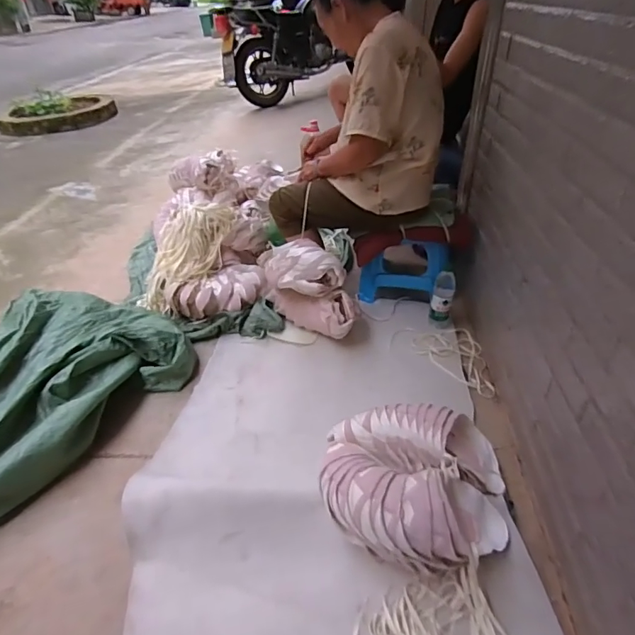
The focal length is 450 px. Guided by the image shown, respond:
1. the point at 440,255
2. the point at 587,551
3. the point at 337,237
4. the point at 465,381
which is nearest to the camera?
the point at 587,551

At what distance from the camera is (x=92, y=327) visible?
1.38 m

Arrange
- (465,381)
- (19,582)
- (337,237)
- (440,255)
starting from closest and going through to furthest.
(19,582)
(465,381)
(440,255)
(337,237)

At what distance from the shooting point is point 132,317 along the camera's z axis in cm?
147.9

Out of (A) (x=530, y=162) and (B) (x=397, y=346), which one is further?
(B) (x=397, y=346)

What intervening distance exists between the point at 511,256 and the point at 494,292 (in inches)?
6.05

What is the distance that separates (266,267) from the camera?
145.4 cm

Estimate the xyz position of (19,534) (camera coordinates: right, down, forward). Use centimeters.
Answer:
(-67.2, 48.8, 102.4)

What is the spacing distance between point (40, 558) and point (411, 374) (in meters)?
0.98

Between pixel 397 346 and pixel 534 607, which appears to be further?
pixel 397 346

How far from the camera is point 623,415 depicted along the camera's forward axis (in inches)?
26.66

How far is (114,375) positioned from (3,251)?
5.328 feet

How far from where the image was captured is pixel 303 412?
4.044ft

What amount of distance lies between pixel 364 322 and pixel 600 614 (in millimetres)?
949

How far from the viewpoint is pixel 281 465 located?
108.7 cm

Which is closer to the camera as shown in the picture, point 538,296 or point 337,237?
point 538,296

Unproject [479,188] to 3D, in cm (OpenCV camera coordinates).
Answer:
(54.0, -42.9, 151.6)

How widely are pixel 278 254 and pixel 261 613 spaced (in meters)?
0.95

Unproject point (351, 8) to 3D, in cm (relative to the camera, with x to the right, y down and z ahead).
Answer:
(9.2, -84.2, 124.0)

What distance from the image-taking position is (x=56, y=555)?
0.98m

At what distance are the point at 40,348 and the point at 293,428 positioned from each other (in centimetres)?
73.4

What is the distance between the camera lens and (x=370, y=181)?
4.420 ft

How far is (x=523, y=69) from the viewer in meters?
1.13
